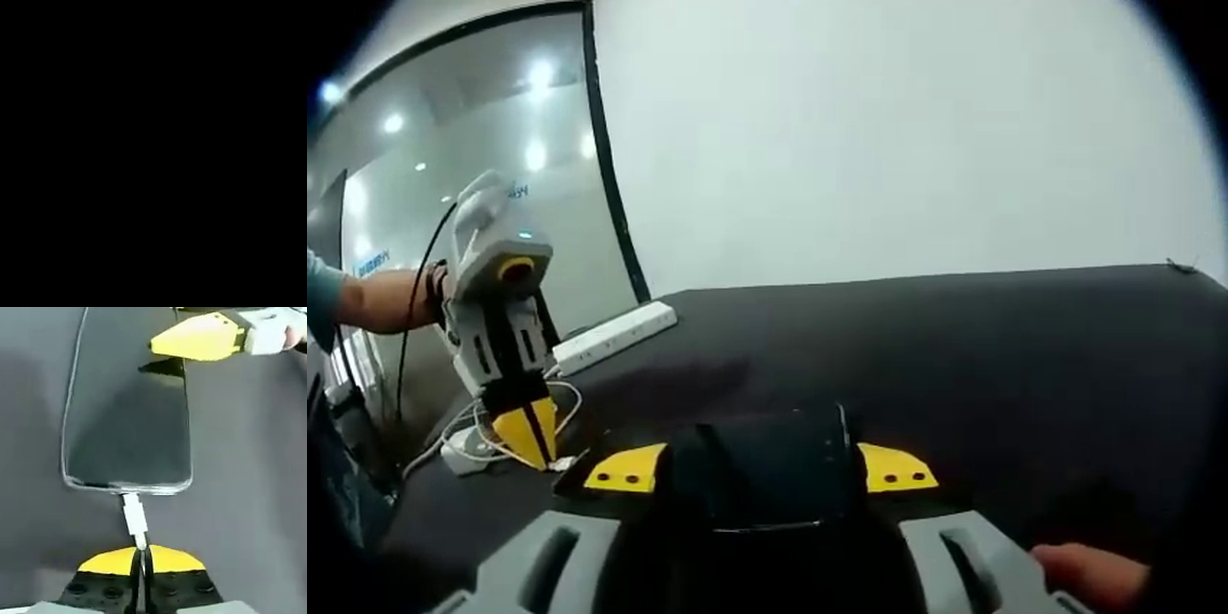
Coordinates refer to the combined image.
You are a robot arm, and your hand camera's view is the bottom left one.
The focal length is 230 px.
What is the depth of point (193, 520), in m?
0.14
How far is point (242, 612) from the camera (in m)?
0.05
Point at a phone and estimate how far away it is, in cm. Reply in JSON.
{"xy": [127, 401], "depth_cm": 14.4}
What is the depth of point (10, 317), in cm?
15.0
